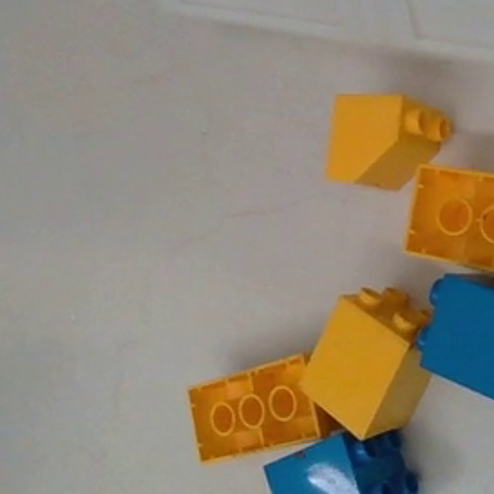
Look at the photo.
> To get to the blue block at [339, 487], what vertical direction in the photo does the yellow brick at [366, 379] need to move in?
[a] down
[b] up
[a] down
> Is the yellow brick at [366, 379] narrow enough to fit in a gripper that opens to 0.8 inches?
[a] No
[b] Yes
[a] No
